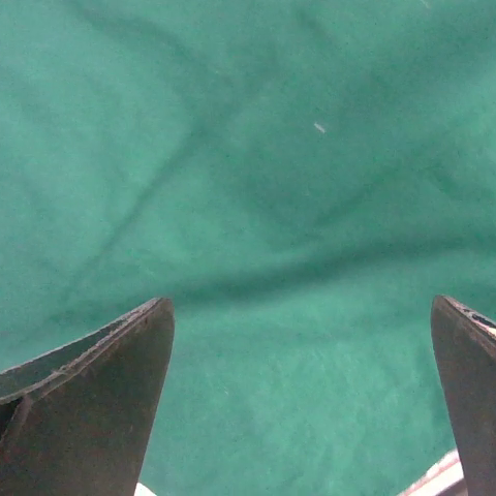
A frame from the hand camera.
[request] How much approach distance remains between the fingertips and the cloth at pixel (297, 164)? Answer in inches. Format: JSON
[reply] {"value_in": 4.6}
